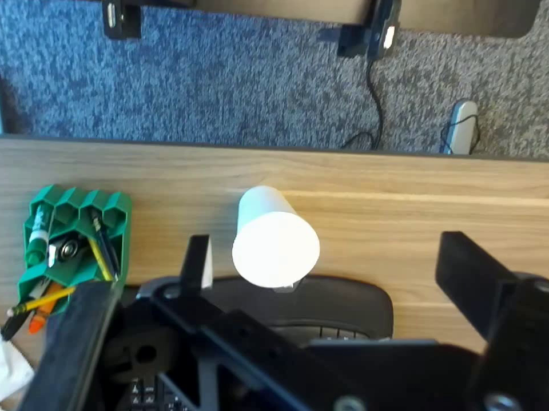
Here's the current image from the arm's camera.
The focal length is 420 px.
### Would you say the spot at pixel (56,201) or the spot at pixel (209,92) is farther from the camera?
The spot at pixel (209,92).

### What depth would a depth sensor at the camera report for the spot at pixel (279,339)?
Approximately 0.091 metres.

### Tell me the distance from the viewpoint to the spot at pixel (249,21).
Approximately 1.114 metres.

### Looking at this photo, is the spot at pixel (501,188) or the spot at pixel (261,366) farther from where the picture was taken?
The spot at pixel (501,188).

